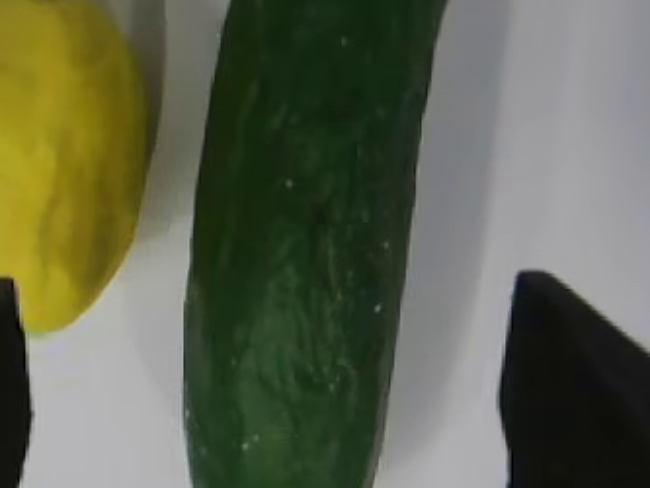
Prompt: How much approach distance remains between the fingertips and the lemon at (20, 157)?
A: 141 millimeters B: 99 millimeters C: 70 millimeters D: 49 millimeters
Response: D

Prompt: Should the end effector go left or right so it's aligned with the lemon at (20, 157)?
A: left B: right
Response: A

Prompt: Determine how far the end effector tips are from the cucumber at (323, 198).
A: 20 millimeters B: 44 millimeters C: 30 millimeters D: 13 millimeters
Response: B

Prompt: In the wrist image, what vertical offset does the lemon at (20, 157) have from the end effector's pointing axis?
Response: Up 3 millimeters.

